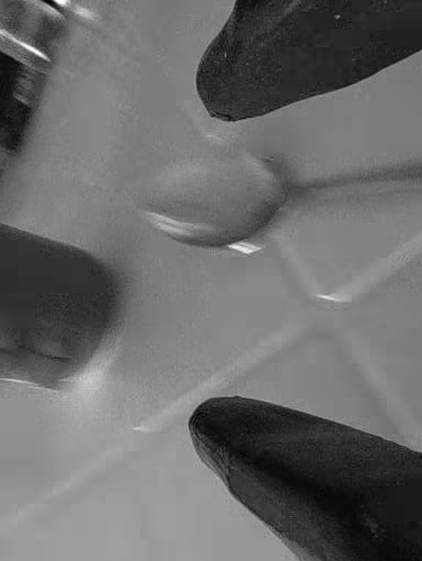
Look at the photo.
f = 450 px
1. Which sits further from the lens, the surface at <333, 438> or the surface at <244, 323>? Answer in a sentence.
The surface at <244, 323>, it's more distant.
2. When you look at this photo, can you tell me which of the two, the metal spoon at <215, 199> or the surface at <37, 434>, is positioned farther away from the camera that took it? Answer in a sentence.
The surface at <37, 434> is the more distant one.
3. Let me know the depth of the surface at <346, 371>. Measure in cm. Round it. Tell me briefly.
About 11 cm.
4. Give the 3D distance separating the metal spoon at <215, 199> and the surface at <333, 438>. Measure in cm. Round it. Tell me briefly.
About 10 cm, straight-line.
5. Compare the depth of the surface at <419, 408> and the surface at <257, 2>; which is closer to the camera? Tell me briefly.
the surface at <257, 2>
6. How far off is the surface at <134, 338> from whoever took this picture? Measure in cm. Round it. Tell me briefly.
Close to 20 cm.
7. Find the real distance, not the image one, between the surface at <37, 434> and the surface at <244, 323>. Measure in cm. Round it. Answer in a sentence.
It's about 19 cm.
